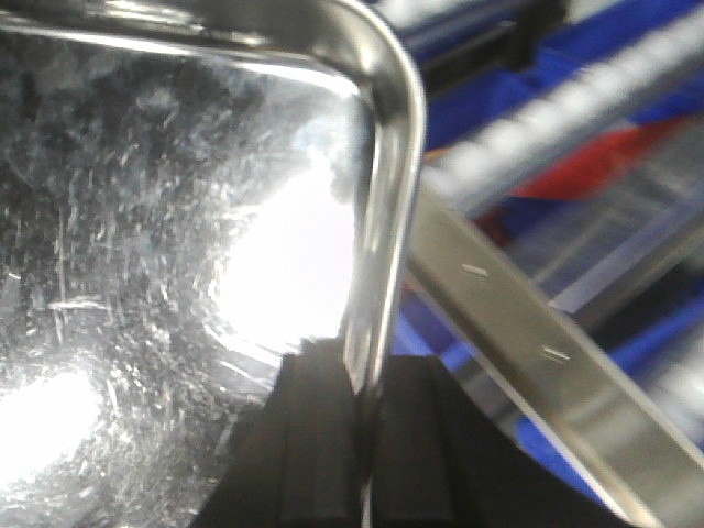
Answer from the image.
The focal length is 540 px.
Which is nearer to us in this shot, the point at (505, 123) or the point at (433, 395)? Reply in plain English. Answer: Comparing how far the point at (505, 123) and the point at (433, 395) are from the camera, the nearer is the point at (433, 395).
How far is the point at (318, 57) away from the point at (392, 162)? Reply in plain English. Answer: Between the point at (318, 57) and the point at (392, 162), the distance is 34 mm.
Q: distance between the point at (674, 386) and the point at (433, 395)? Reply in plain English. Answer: Measured point to point, the point at (674, 386) and the point at (433, 395) are 266 mm apart.
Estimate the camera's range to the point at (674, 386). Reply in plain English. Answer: The z-distance from the camera to the point at (674, 386) is 299 mm.
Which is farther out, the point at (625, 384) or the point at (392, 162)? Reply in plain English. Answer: Comparing the point at (625, 384) with the point at (392, 162), the object at greater depth is the point at (625, 384).
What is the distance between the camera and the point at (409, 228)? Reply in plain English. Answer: The image puts the point at (409, 228) at a depth of 131 mm.
